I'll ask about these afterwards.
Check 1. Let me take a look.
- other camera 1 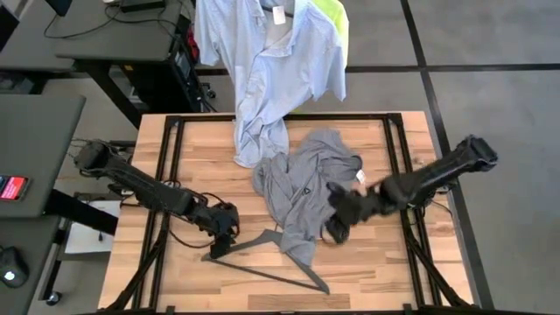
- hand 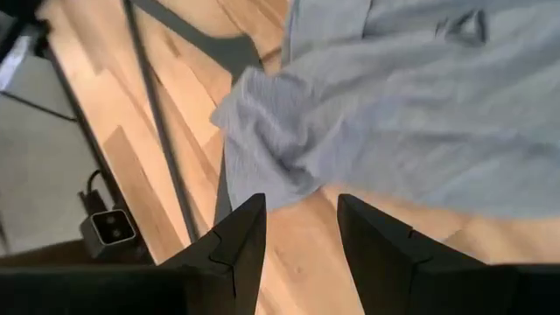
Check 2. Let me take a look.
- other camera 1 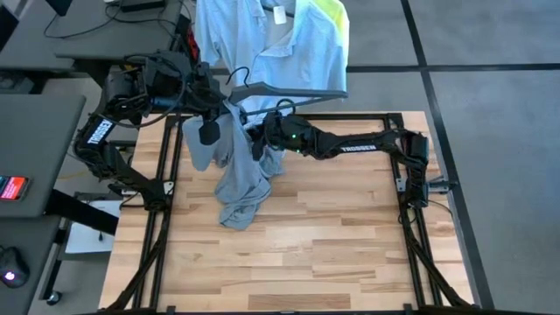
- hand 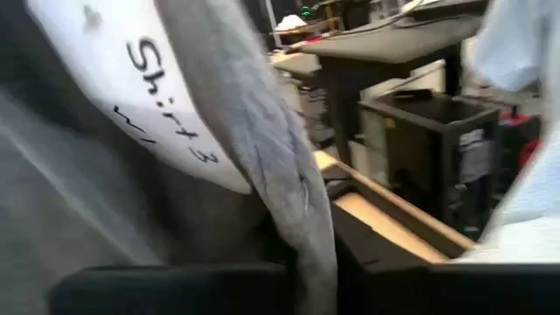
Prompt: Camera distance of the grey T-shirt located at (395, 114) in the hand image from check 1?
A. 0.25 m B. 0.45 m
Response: A.

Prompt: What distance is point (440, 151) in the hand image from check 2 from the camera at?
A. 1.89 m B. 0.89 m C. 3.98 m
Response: B.

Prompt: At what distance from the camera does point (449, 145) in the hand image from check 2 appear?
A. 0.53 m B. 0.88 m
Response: B.

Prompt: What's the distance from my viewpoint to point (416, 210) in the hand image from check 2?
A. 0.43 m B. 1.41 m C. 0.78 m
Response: A.

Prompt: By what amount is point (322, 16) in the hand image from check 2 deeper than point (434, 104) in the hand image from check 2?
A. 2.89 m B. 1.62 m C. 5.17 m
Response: A.

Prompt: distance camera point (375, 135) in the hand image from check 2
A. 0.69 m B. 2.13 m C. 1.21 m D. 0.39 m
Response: C.

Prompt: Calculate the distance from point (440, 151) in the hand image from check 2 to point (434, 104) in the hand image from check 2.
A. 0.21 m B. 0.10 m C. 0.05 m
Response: A.

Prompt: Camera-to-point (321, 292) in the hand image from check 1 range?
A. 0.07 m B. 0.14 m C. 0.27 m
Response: C.

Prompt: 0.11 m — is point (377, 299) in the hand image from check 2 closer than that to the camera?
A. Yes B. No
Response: A.

